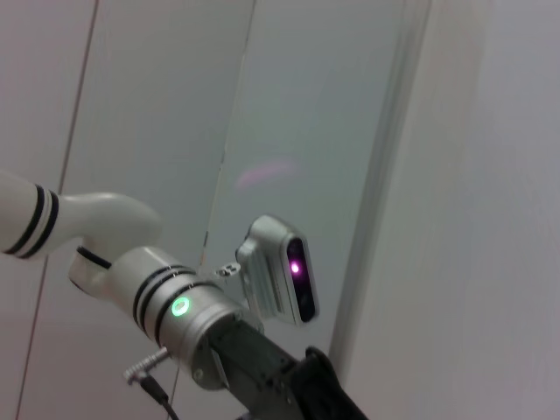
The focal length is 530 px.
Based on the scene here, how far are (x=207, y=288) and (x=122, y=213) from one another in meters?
0.108

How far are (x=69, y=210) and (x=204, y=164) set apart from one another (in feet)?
3.587

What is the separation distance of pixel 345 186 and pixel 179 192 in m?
0.467

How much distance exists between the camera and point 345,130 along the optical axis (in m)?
1.381

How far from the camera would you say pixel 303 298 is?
430 millimetres

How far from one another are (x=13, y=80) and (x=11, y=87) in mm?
22

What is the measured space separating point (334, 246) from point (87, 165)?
2.345ft

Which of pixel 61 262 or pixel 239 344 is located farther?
pixel 61 262

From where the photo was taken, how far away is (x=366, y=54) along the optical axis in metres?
1.339

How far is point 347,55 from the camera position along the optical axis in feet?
4.435

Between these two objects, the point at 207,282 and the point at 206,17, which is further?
the point at 206,17

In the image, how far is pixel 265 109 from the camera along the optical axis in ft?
4.661

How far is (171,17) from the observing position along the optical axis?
145.6cm

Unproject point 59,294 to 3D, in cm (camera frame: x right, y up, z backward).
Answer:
(-62.8, -23.0, -148.1)

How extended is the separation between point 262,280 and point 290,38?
1.081 m

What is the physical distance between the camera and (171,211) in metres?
1.500

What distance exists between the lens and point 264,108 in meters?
1.421

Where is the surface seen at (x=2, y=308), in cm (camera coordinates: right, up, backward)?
(-78.0, -26.7, -147.2)

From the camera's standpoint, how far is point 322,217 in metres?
1.413

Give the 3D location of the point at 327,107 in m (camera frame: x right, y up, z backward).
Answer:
(0.109, 0.272, -1.381)

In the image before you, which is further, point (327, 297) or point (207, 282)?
point (327, 297)
